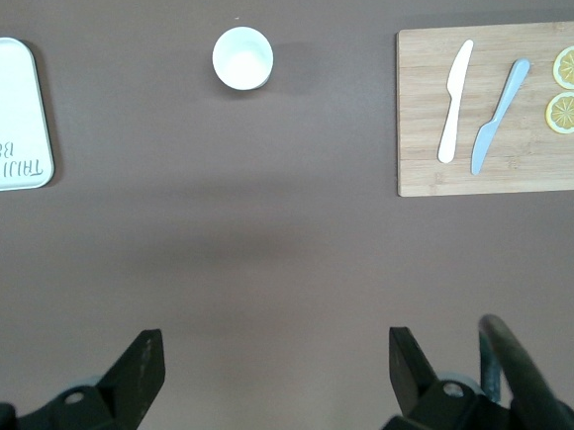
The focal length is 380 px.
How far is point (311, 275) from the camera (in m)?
0.603
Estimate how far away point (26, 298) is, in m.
0.619
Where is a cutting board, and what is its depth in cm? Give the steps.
Location: (530, 157)
Edge pixels: (503, 25), (510, 192)
Size in pixels = sqrt((510 - 503)^2 + (192 - 25)^2) = 167 px
True size: about 23.8 cm
Distance = focal length * true size / size in pixels = 380 * 23.8 / 167 = 54.2 cm
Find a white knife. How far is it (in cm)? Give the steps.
Location: (460, 64)
Edge pixels: (443, 162), (464, 41)
Size in pixels = sqrt((464 - 443)^2 + (162 - 41)^2) = 123 px
True size: about 17.1 cm
Distance = focal length * true size / size in pixels = 380 * 17.1 / 123 = 52.8 cm
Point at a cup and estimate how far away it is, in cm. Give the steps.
Location: (242, 51)
Edge pixels: (213, 58), (272, 58)
Size in pixels = 272 - 213 = 59 px
True size: about 7.6 cm
Distance = focal length * true size / size in pixels = 380 * 7.6 / 59 = 48.9 cm
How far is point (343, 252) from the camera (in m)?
0.597
